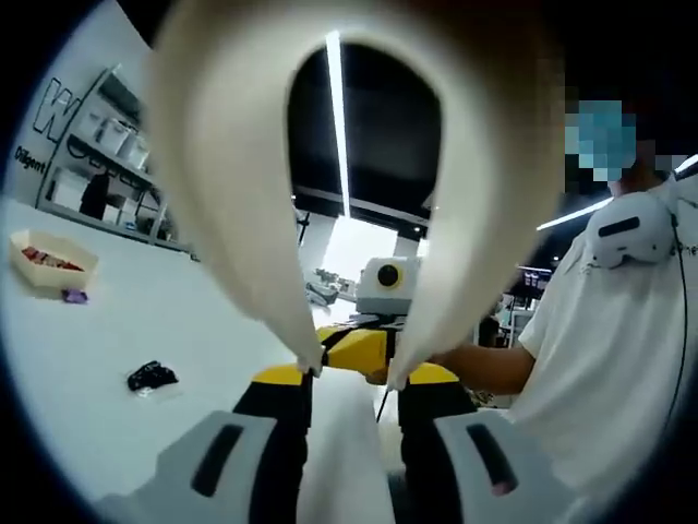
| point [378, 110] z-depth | 2377 mm |
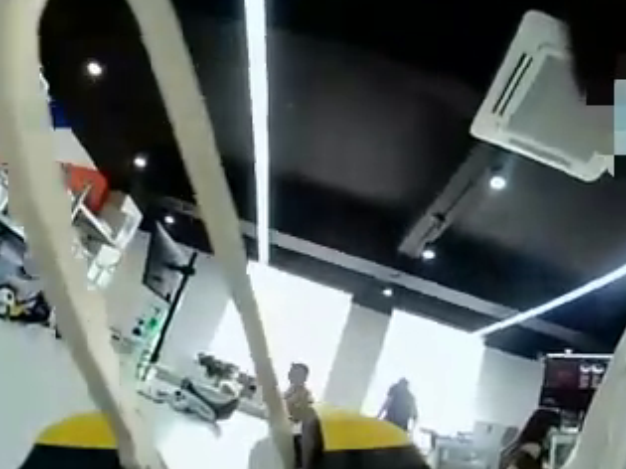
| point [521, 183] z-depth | 3314 mm |
